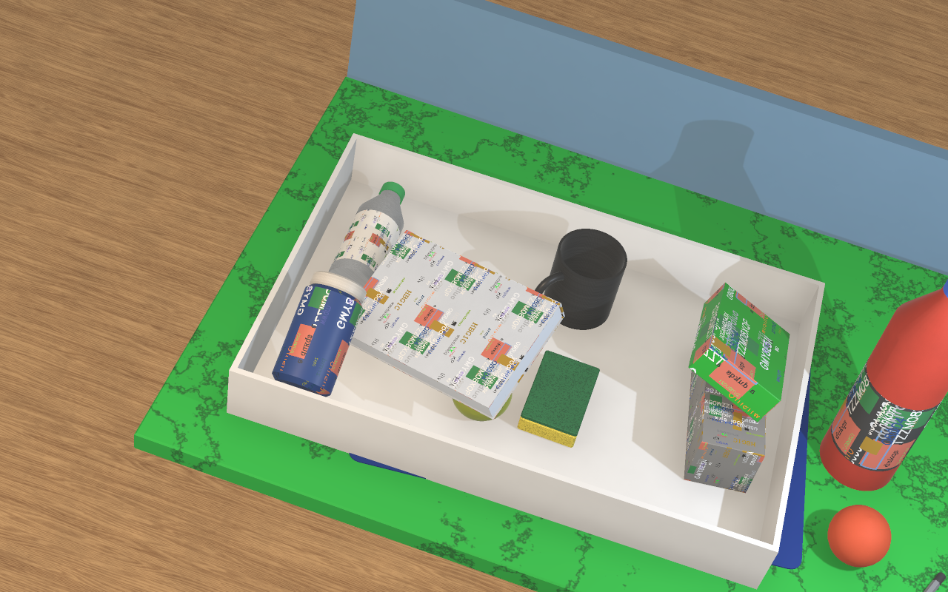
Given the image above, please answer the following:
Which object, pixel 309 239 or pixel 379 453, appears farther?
pixel 309 239

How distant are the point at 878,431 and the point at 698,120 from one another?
52.1 cm

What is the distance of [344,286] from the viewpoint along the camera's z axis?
1628 mm

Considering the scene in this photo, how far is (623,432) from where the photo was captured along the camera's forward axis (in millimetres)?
1712

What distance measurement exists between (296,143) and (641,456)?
1.49 m

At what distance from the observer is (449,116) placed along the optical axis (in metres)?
2.02

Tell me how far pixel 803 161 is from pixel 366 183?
0.57 m

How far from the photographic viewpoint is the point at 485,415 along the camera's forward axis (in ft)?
5.31

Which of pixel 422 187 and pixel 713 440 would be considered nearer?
pixel 713 440

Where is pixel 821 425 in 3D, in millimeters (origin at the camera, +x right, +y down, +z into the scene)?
(406, 151, 1768)

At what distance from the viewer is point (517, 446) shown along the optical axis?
5.497ft

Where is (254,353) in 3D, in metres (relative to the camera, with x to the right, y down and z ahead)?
(-0.241, 0.063, 1.659)

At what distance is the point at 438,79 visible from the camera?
2.05m

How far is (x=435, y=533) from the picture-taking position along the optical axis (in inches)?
62.54

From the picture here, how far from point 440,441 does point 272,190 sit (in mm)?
1421

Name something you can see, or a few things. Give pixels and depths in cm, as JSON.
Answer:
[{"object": "jar", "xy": [320, 333], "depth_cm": 161.0}, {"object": "mug", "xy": [580, 291], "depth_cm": 175.2}]

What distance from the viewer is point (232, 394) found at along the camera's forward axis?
1620mm
